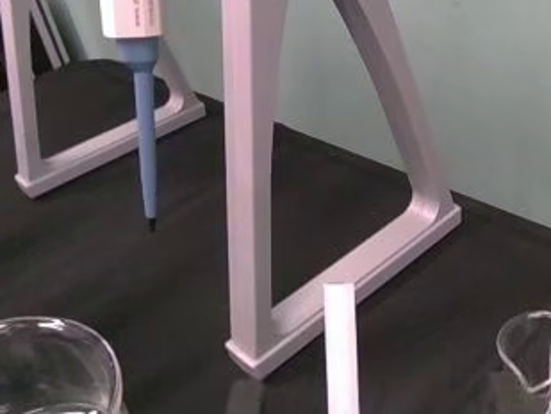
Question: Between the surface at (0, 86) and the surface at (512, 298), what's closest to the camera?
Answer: the surface at (512, 298)

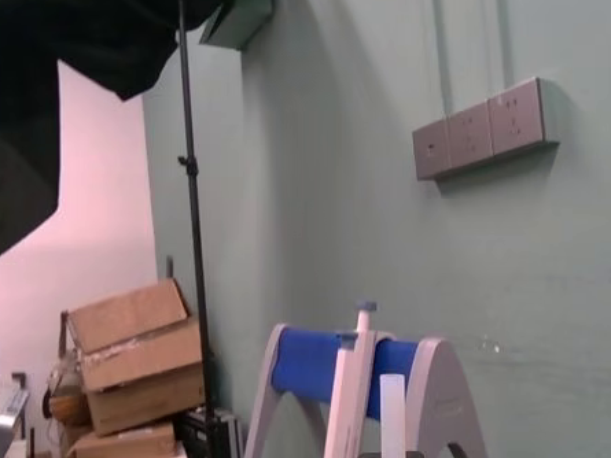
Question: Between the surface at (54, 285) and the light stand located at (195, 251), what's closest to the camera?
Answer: the light stand located at (195, 251)

